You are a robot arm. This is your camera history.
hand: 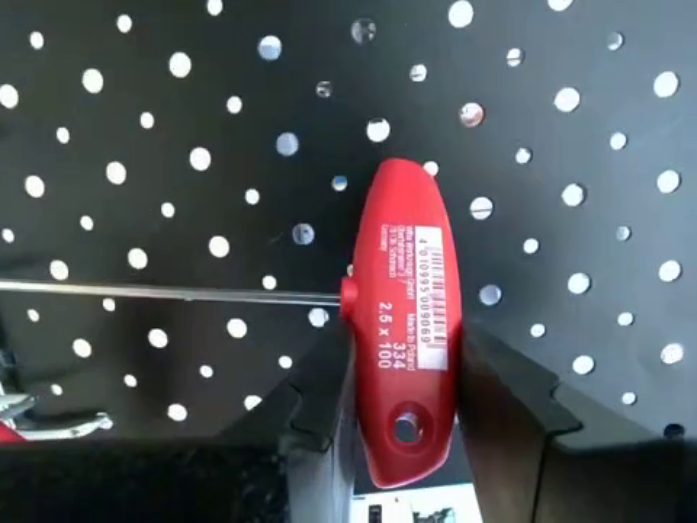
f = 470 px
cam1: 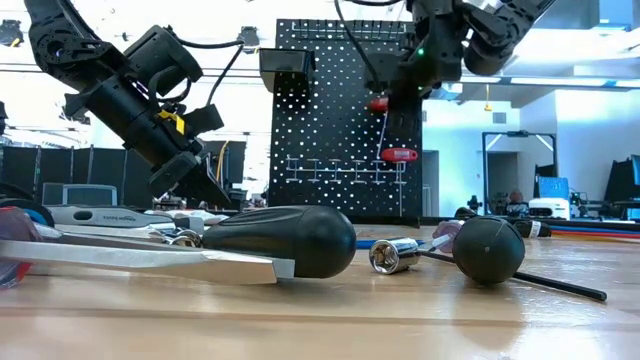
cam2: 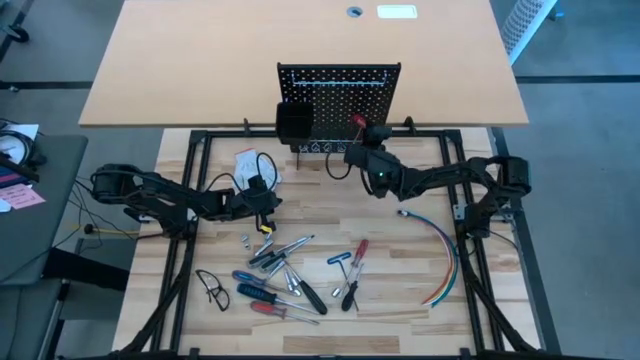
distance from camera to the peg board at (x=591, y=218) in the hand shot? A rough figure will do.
About 13 cm.
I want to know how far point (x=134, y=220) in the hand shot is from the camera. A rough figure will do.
About 14 cm.
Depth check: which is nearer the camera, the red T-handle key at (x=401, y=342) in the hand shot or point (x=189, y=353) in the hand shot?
The red T-handle key at (x=401, y=342) in the hand shot.
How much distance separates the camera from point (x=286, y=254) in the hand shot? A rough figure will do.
About 14 cm.
